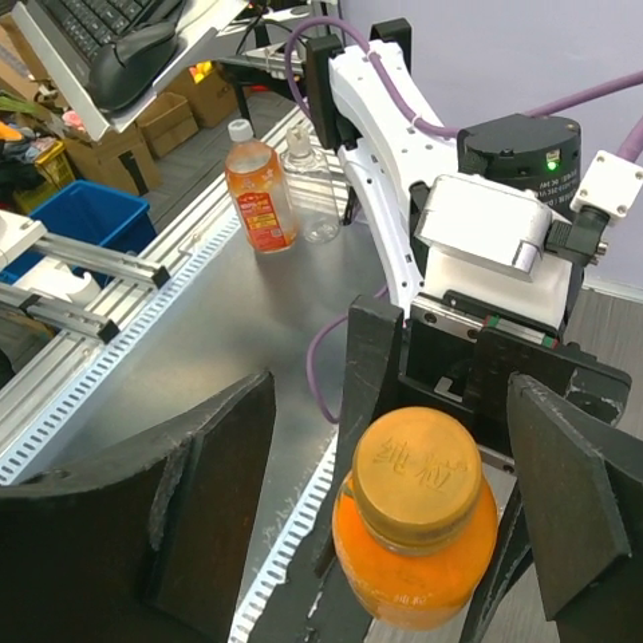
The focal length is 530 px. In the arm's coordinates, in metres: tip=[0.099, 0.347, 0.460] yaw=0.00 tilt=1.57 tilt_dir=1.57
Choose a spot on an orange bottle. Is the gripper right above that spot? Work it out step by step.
Orange bottle: pixel (415, 509)
Where the gripper would land: (391, 410)
Offset right in the image: about 0.007 m
Offset up in the image: about -0.029 m
Image right, in the arm's axes = (cos(yaw), sin(yaw)) = (cos(0.00), sin(0.00)) = (1.000, 0.000)
Image up, in the arm's axes = (-sin(yaw), cos(yaw)) = (0.000, 1.000)
Move = offset right * image right + offset up * image up = 0.007 * (1.000, 0.000) + (-0.029) * (0.000, 1.000) = (0.007, -0.029) m
New position = tip + move = (0.099, 0.347) + (0.007, -0.029) = (0.106, 0.318) m
Length of the move = sqrt(0.007^2 + (-0.029)^2) = 0.030 m
Lined up (within 0.02 m)? 0.030 >= 0.02, so no
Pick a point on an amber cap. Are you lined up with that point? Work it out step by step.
Amber cap: pixel (415, 465)
Where the gripper would land: (391, 410)
Offset right in the image: about 0.007 m
Offset up in the image: about -0.017 m
Image right, in the arm's axes = (cos(yaw), sin(yaw)) = (cos(0.00), sin(0.00)) = (1.000, 0.000)
Image up, in the arm's axes = (-sin(yaw), cos(yaw)) = (0.000, 1.000)
Move = offset right * image right + offset up * image up = 0.007 * (1.000, 0.000) + (-0.017) * (0.000, 1.000) = (0.007, -0.017) m
New position = tip + move = (0.099, 0.347) + (0.007, -0.017) = (0.106, 0.330) m
Length of the move = sqrt(0.007^2 + (-0.017)^2) = 0.018 m
Lined up (within 0.02 m)? 0.018 < 0.02, so yes
